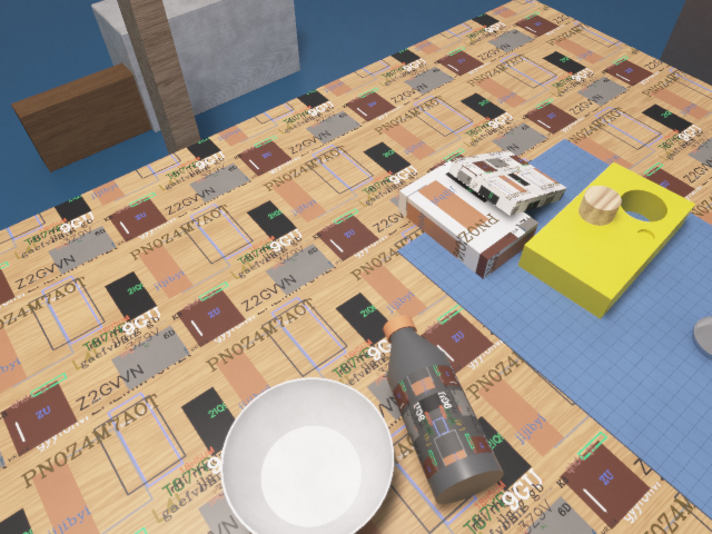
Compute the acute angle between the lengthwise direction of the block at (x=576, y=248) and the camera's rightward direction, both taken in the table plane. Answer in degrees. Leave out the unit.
45

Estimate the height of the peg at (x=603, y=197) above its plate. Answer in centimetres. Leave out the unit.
2.4

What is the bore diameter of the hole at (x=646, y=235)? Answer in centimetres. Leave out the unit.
1.8

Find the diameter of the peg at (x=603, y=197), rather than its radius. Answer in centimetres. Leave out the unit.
3.9

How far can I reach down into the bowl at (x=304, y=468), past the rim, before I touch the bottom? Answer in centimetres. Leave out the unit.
4.2

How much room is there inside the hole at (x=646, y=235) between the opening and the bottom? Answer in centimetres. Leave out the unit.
0.4

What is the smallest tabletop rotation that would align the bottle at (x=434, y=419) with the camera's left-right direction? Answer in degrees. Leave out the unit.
72

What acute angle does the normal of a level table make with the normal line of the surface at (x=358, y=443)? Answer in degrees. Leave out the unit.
52

